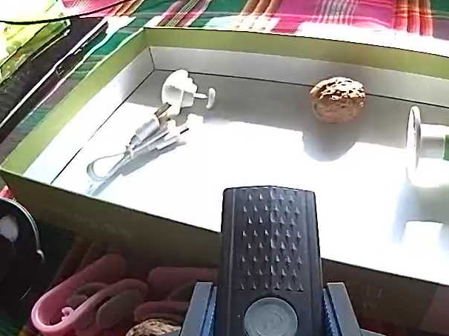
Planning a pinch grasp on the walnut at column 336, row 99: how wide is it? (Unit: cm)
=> around 3.0 cm
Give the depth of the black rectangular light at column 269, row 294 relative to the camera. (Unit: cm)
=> around 11.0 cm
